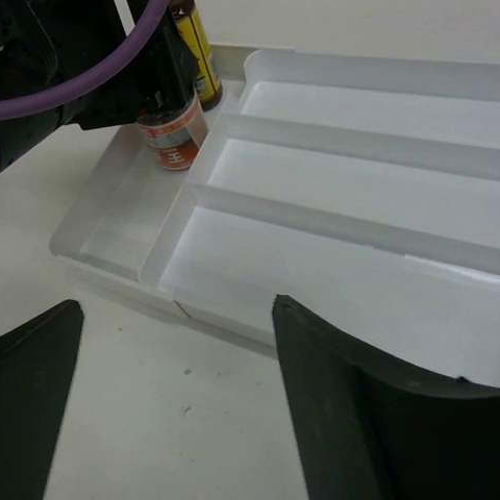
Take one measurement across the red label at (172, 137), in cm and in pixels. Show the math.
True size ≈ 5.7 cm
Edge pixels: (150, 149), (205, 121)
Size in pixels = √((205 − 150)² + (149 − 121)²) = 62 px
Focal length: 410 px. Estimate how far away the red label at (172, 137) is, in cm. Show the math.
Depth = focal length × true size / size in pixels = 410 × 5.7 / 62 = 37.7 cm
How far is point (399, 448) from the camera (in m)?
0.061
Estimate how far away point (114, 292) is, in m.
0.362
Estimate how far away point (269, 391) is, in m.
0.289
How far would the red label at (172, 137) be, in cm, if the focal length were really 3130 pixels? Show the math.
Depth = focal length × true size / size in pixels = 3130 × 5.7 / 62 = 287.8 cm
